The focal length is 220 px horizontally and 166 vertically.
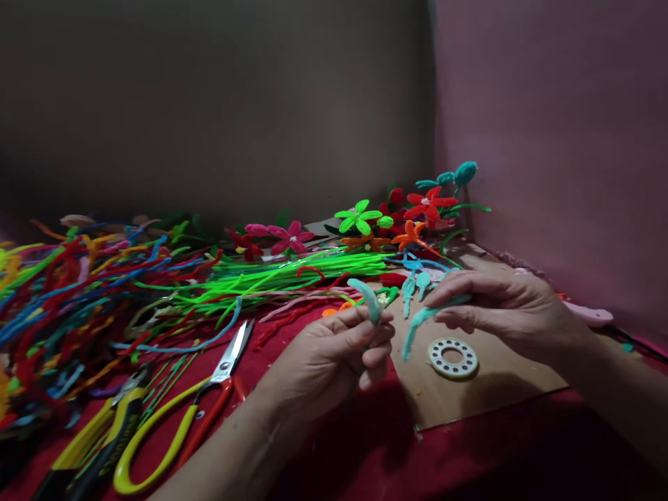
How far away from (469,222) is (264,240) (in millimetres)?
448

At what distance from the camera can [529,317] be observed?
0.399 feet

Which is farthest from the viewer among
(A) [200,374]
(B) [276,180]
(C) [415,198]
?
(B) [276,180]

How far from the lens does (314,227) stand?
55.3 centimetres

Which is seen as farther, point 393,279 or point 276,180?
point 276,180

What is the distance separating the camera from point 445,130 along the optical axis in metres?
0.380

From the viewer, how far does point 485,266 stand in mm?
355

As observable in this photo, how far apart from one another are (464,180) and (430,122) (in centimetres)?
21.2

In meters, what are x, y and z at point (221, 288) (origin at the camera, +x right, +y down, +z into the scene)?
(-0.170, 0.078, 0.389)

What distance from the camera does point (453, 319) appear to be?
14.3 cm

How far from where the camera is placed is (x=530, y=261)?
0.992ft

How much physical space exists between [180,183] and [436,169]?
123.6cm

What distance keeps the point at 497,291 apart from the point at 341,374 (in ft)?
0.494

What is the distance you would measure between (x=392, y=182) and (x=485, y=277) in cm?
47.1

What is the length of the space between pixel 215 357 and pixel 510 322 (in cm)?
36.8

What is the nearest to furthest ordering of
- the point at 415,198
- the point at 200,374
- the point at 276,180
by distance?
the point at 200,374, the point at 415,198, the point at 276,180

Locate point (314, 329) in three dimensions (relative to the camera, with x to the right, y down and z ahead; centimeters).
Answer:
(-1.6, 9.3, 20.3)

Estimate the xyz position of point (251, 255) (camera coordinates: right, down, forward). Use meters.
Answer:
(-0.153, 0.014, 0.467)

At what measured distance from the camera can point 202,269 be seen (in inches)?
17.35

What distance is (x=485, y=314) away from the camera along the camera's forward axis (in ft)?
0.443

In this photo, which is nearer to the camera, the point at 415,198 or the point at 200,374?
the point at 200,374

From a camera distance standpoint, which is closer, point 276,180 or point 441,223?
point 441,223

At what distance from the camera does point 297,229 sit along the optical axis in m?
0.456
